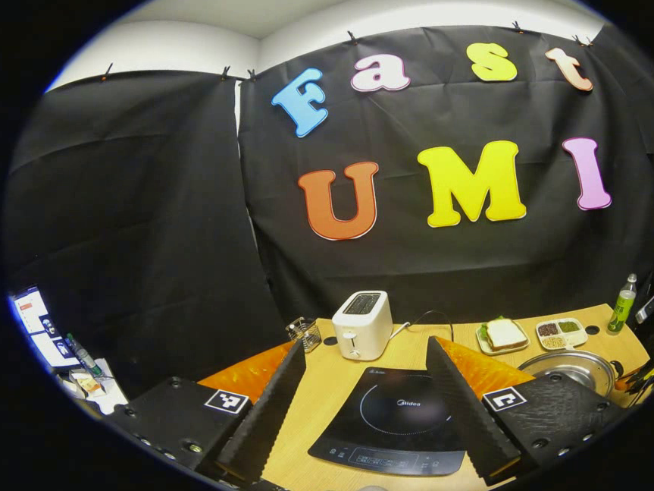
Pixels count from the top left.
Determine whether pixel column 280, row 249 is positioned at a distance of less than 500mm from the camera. Nope
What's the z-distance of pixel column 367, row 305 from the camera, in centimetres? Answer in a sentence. Pixel column 367, row 305 lies at roughly 63.9cm from the camera.
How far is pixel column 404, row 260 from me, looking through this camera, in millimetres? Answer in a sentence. In camera coordinates, pixel column 404, row 260 has a depth of 799mm.
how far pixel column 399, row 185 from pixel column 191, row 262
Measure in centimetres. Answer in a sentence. The distance separating pixel column 399, row 185 and pixel column 191, row 262 is roughly 82.0cm.
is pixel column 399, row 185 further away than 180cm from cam Nope
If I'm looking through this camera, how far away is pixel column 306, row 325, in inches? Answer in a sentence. From where the picture was taken, pixel column 306, row 325 is about 28.9in away.
